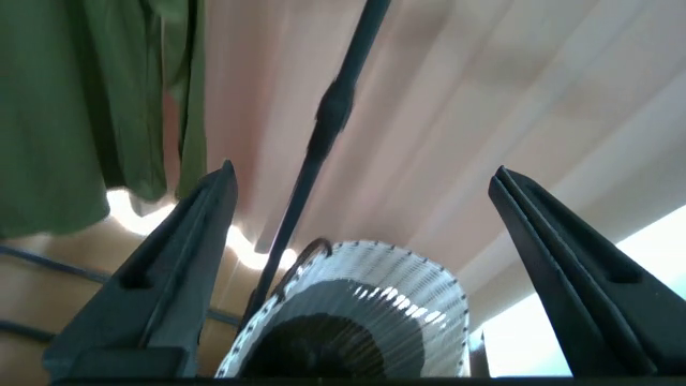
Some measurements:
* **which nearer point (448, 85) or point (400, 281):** point (448, 85)
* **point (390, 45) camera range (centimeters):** 55.8
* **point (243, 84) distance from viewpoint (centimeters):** 63.5
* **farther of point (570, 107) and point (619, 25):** point (570, 107)
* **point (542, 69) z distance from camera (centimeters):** 56.7
